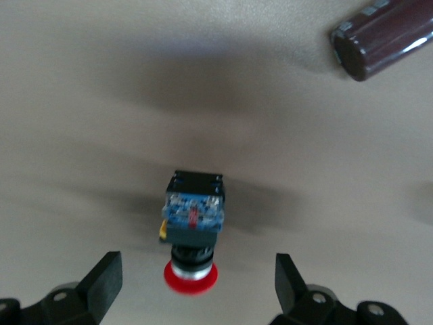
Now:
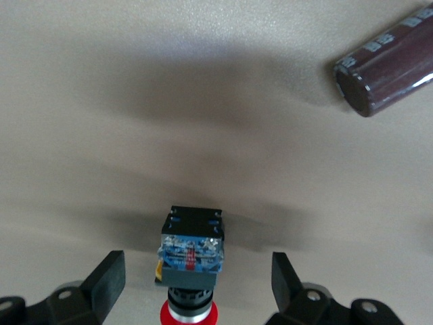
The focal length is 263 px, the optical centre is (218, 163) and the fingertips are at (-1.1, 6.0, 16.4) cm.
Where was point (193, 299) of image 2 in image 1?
[194, 256]
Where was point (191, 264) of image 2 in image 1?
[194, 222]
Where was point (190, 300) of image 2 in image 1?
[192, 258]
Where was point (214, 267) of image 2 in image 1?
[214, 225]
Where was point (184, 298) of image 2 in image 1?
[186, 256]
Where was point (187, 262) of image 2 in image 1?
[189, 220]
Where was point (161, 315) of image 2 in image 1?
[164, 273]
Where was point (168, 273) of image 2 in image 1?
[171, 231]
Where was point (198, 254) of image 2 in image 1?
[200, 212]
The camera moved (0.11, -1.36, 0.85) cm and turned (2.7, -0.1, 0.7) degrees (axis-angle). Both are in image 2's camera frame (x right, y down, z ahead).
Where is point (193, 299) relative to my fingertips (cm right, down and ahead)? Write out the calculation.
In image 1: (194, 256)
Lens distortion: small
Without the rotation = (194, 256) rotated by (-2.7, 0.1, -0.7) degrees = (195, 270)
Parallax in y = 270 − 299 = -29 px
Pixels from centre = 270 − 163 = 107 px
Depth = (focal length × move down − pixels from centre × move ahead) ÷ parallax = (263 × (-1.36) − 107 × 0.85) ÷ (-29) = (-357.68 − 90.95) ÷ (-29) = -448.63 ÷ (-29) = 15.5 cm
Right of the camera = (x − centre x) × depth ÷ focal length = (193 − 218) × 15.5 ÷ 263 = -1.5 cm
Down from the camera = (y − centre y) × depth ÷ focal length = (299 − 163) × 15.5 ÷ 263 = 8.0 cm
Offset = (right, down, depth) − fingertips = (-1.5, 8.0, 15.5) − (-1.1, 6.0, 16.4) = (-0.4, 2.0, -0.9) cm
Between the fingers? no
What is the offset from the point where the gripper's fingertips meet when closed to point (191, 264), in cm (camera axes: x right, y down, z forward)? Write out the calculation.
In image 1: (194, 222)
Lens distortion: small
Without the rotation = (194, 222) rotated by (-2.7, 0.1, -0.7) degrees = (195, 235)
Parallax in y = 235 − 264 = -29 px
Pixels from centre = 235 − 163 = 72 px
Depth = (focal length × move down − pixels from centre × move ahead) ÷ parallax = (263 × (-1.36) − 72 × 0.85) ÷ (-29) = (-357.68 − 61.2) ÷ (-29) = -418.88 ÷ (-29) = 14.4 cm
Right of the camera = (x − centre x) × depth ÷ focal length = (191 − 218) × 14.4 ÷ 263 = -1.5 cm
Down from the camera = (y − centre y) × depth ÷ focal length = (264 − 163) × 14.4 ÷ 263 = 5.5 cm
Offset = (right, down, depth) − fingertips = (-1.5, 5.5, 14.4) − (-1.1, 6.0, 16.4) = (-0.4, -0.5, -2.0) cm
Between the fingers? yes
